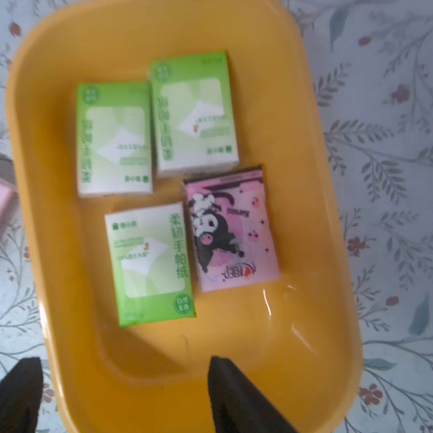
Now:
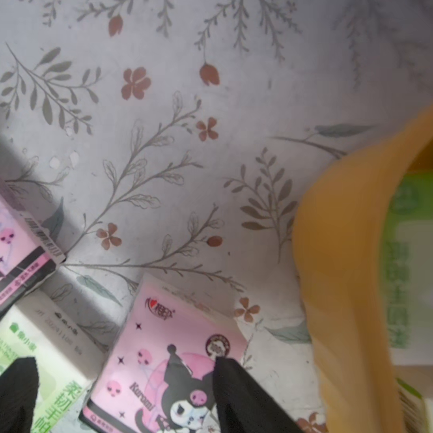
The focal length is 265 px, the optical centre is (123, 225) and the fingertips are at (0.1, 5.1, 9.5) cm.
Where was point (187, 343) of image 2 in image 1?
out of view
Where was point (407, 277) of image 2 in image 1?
[91, 140]
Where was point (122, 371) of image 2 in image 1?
out of view
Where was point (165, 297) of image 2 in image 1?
out of view
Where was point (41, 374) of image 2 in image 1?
out of view
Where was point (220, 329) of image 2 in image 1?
out of view
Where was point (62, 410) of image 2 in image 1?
out of view
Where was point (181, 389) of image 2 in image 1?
out of view
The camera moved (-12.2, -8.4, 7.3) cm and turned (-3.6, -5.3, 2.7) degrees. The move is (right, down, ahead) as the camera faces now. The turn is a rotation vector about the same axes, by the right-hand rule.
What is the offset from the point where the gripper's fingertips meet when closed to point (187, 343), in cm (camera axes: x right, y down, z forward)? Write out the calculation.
Same point in image 1: out of view, so can't triangulate
Depth by eye ~ 12.3 cm
Right of the camera ~ 3.0 cm
Down from the camera ~ 5.1 cm
Offset = (right, down, depth) - fingertips = (3.0, 5.1, 12.3) - (0.1, 5.1, 9.5) = (2.9, 0.0, 2.8) cm
Between the fingers? no
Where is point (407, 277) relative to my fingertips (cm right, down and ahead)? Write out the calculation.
Same point in image 1: (91, 140)
Lens distortion: small
Corrected for the turn = (91, 140) rotated by (3.6, 5.3, -2.7) degrees = (111, 123)
Shift in x = 111 - 407 = -296 px
Pixels from centre = 111 - 123 = -12 px
Depth = (focal length * move right - pixels from centre * move ahead) / shift = (265 * (-12.2) - (-12) * 7.3) / (-296) = (-3233 - (-87.6)) / (-296) = -3145.4 / (-296) = 10.6 cm
Right of the camera = (x - centre x) * depth / focal length = (407 - 123) * 10.6 / 265 = 11.4 cm
Down from the camera = (y - centre y) * depth / focal length = (277 - 225) * 10.6 / 265 = 2.1 cm
Offset = (right, down, depth) - fingertips = (11.4, 2.1, 10.6) - (0.1, 5.1, 9.5) = (11.3, -3.0, 1.1) cm
Between the fingers? no
